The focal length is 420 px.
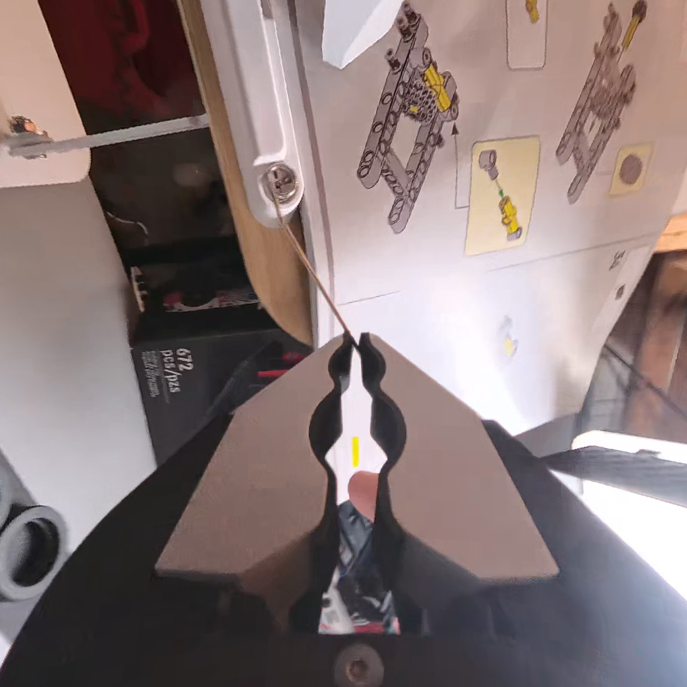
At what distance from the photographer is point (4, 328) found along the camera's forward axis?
0.222m

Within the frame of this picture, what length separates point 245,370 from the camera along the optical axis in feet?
1.004

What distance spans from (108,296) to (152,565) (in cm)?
28.0

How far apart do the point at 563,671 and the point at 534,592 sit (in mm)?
13

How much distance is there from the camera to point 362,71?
0.134m

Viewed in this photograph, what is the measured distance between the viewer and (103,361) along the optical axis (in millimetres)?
288

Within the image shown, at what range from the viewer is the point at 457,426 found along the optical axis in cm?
9.0

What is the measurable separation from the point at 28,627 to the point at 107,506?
0.253 meters

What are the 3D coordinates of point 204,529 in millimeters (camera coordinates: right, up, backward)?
(-23, -31, -69)

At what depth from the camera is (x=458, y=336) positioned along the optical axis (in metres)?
0.199

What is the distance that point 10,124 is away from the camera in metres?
0.221

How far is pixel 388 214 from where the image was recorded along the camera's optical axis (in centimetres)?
15.3

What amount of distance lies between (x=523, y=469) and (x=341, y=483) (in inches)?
6.42

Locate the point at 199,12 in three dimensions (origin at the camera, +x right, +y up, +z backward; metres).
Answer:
(-0.040, 0.092, -0.128)

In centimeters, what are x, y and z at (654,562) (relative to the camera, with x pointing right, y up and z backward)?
(24.9, -17.6, -31.0)

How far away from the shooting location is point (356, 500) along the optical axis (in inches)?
7.82

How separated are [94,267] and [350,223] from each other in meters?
0.220
